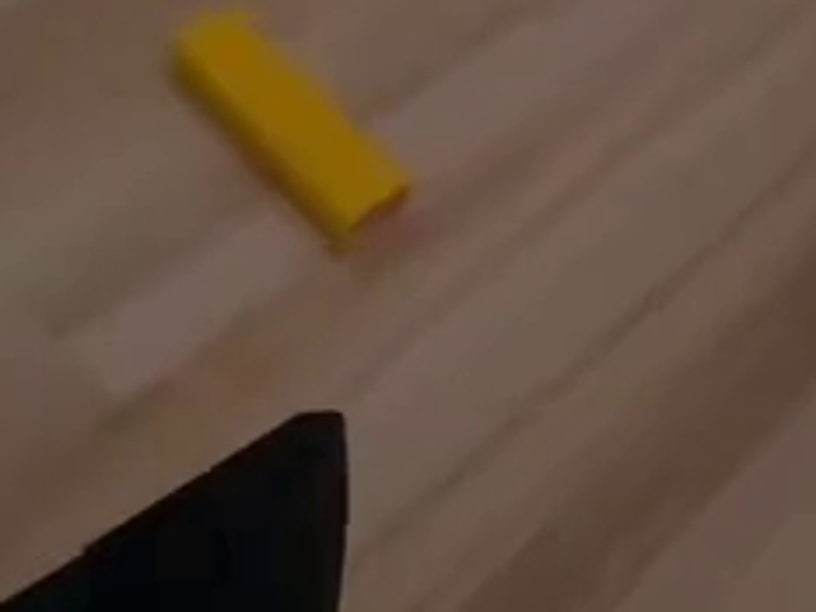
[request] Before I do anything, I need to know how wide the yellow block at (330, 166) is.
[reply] Approximately 2.6cm.
